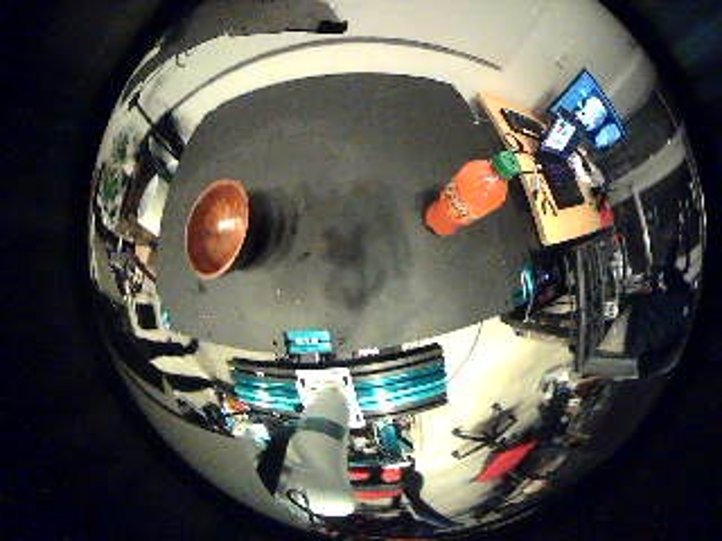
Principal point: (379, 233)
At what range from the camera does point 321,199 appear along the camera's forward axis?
0.36 meters

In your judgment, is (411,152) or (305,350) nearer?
(305,350)

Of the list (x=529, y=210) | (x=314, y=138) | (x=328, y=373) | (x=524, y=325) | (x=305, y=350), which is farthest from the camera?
(x=529, y=210)

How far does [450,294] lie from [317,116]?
615 mm

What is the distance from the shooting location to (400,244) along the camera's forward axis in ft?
1.14

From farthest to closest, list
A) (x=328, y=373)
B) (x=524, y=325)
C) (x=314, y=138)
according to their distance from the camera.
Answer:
1. (x=524, y=325)
2. (x=314, y=138)
3. (x=328, y=373)

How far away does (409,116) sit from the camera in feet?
1.60

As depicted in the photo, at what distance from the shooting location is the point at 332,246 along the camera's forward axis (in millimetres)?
331

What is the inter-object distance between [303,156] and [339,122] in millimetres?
156

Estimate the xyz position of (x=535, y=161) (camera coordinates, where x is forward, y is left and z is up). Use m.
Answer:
(0.518, -0.571, 0.257)

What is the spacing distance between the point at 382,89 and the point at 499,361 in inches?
71.12

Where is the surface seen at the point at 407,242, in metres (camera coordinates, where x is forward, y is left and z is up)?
(0.352, -0.033, -0.034)

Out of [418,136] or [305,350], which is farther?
[418,136]

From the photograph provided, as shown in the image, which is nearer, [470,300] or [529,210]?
[470,300]

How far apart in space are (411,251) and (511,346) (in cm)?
138.7

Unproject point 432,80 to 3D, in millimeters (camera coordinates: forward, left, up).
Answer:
(603, -181, 655)

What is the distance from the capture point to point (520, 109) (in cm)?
67.1

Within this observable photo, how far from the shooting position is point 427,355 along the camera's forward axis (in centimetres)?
36.2

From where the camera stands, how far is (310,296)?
29.3 cm

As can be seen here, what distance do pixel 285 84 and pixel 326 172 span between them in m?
0.58

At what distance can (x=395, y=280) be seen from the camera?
324mm

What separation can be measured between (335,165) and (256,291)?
1.106 ft

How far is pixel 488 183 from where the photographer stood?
0.19 meters
